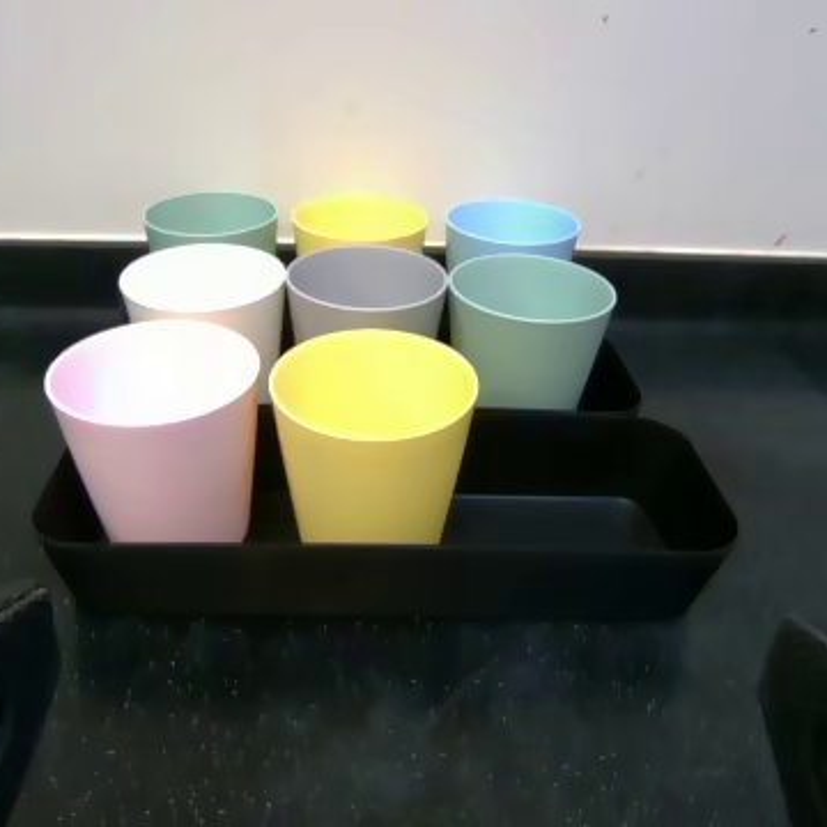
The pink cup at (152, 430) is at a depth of 0.24 m.
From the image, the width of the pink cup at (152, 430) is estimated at 0.07 m.
